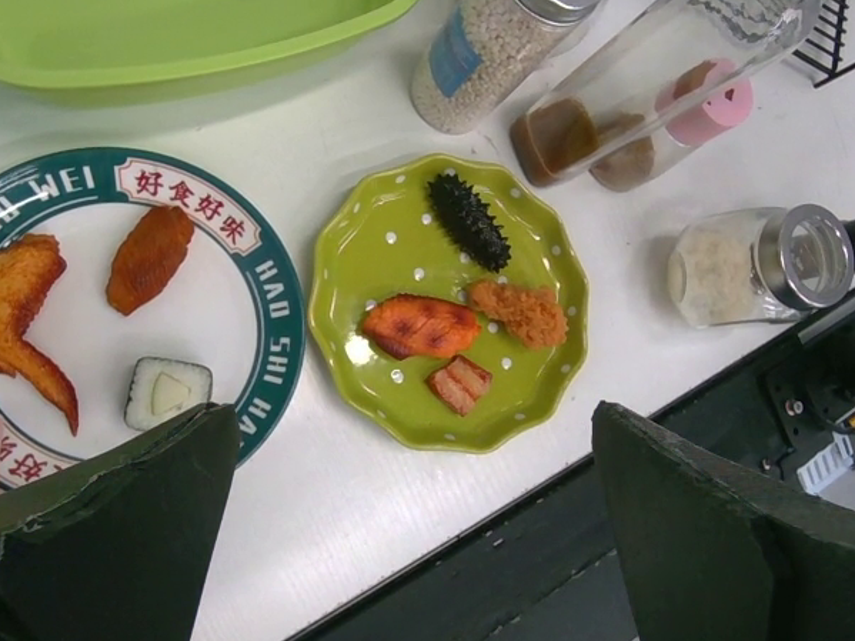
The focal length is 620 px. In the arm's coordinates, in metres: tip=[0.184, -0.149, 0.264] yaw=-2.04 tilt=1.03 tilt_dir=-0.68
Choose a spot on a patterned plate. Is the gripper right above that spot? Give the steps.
Patterned plate: pixel (221, 321)
Going straight down, the gripper lands at: (284, 415)
Error right in the image ~ -0.037 m
Error up in the image ~ 0.055 m
Image right, in the arm's axes = (cos(yaw), sin(yaw)) = (cos(-2.04), sin(-2.04)) = (-0.452, -0.892)
Image up, in the arm's axes = (-sin(yaw), cos(yaw)) = (0.892, -0.452)
Move = error right * image right + error up * image up = -0.037 * (-0.452, -0.892) + 0.055 * (0.892, -0.452) = (0.066, 0.008) m
Goal = tip + move = (0.184, -0.149) + (0.066, 0.008) = (0.250, -0.141) m
Length of the move = sqrt(0.066**2 + 0.008**2) = 0.066 m
Lined up (within 0.02 m)? 0.066 >= 0.02, so no
